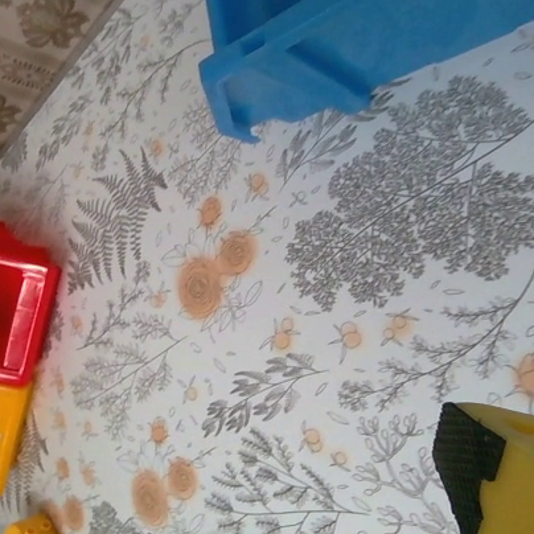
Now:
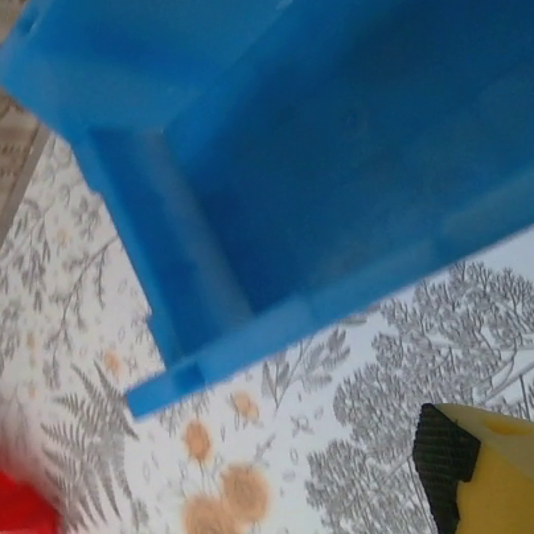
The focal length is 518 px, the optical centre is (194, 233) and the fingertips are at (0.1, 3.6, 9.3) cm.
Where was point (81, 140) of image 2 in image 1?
out of view
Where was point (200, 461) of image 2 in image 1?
[207, 229]
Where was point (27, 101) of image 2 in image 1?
out of view
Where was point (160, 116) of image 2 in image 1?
out of view
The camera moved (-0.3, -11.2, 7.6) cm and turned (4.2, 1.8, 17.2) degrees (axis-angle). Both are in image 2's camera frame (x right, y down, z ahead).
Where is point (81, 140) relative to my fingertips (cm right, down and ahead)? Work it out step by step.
In image 1: out of view, so can't triangulate
Estimated depth ≈ 26.2 cm
Right of the camera = (x − centre x) × depth / focal length = (81 − 194) × 26.2 / 518 = -5.7 cm
Down from the camera = (y − centre y) × depth / focal length = (140 − 233) × 26.2 / 518 = -4.7 cm
Offset = (right, down, depth) − fingertips = (-5.7, -4.7, 26.2) − (0.1, 3.6, 9.3) = (-5.8, -8.3, 16.9) cm
Would the fingertips close on that exact spot? no
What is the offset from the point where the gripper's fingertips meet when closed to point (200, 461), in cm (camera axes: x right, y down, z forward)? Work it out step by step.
In image 1: (207, 229)
Lens distortion: small
With the camera's turn undone = (207, 229) rotated by (-4.2, -1.8, -17.2) degrees = (195, 265)
Disparity in y = 265 − 461 = -196 px
Pixels from centre = 265 − 233 = 32 px
Depth = (focal length × move down − pixels from centre × move ahead) / disparity = (518 × (-11.2) − 32 × 7.6) / (-196) = (-5801.6 − 243.2) / (-196) = -6044.8 / (-196) = 30.8 cm
Right of the camera = (x − centre x) × depth / focal length = (200 − 194) × 30.8 / 518 = 0.4 cm
Down from the camera = (y − centre y) × depth / focal length = (461 − 233) × 30.8 / 518 = 13.6 cm
Offset = (right, down, depth) − fingertips = (0.4, 13.6, 30.8) − (0.1, 3.6, 9.3) = (0.3, 10.0, 21.5) cm
Would the fingertips close on that exact spot? no
